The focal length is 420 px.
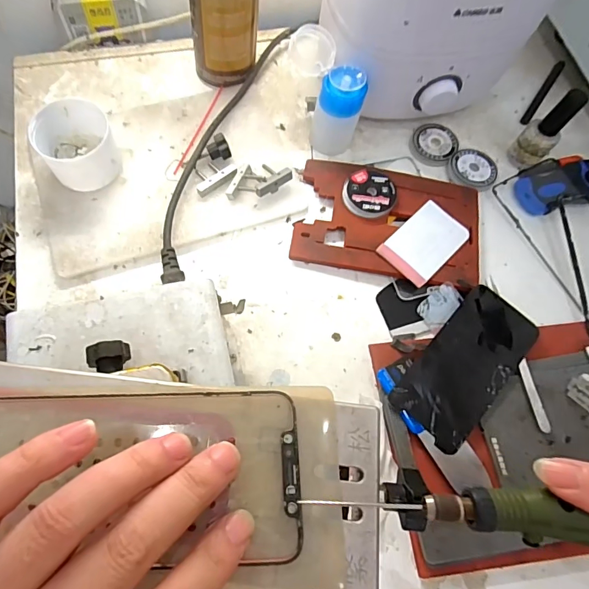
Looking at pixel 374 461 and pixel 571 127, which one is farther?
pixel 571 127

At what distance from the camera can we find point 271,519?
168 mm

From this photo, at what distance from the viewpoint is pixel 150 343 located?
0.839ft

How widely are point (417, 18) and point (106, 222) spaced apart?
0.30m

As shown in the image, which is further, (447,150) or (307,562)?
(447,150)

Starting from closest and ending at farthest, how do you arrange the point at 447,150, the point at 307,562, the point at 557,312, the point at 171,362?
the point at 307,562, the point at 171,362, the point at 557,312, the point at 447,150

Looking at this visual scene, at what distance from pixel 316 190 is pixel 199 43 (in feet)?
0.61

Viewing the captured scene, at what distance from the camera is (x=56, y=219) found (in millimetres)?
360

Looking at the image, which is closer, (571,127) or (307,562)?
(307,562)

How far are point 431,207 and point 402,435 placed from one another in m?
0.21

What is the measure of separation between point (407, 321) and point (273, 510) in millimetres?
239

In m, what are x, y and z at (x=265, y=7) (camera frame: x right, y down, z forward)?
(-0.036, -0.327, 0.482)

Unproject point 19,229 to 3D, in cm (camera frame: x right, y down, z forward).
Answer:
(-25.4, -6.0, 35.9)

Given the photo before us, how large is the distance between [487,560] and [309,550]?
207mm

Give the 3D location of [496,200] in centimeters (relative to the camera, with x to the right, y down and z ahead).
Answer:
(19.3, -9.1, 43.0)

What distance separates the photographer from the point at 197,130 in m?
0.41

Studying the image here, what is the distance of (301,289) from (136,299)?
0.16 meters

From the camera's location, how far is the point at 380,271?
1.254 feet

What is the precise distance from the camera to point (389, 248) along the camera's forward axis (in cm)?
38.6

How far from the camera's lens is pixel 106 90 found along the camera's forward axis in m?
0.43

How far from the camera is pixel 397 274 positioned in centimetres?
38.2

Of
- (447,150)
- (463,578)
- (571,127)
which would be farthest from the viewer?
(571,127)

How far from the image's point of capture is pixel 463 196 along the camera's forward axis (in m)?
0.42
